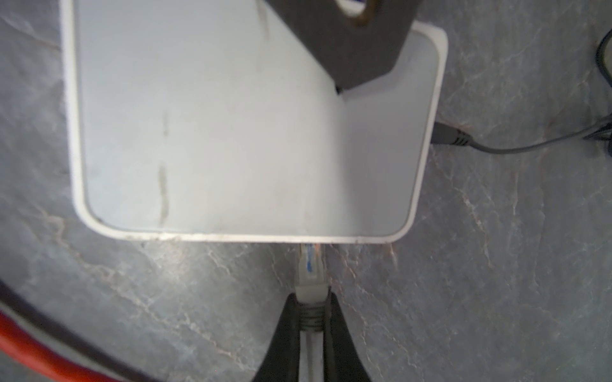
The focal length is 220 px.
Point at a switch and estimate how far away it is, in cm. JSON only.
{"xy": [248, 132], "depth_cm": 6.4}
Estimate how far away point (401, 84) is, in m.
0.07
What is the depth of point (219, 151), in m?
0.06
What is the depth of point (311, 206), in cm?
7.3
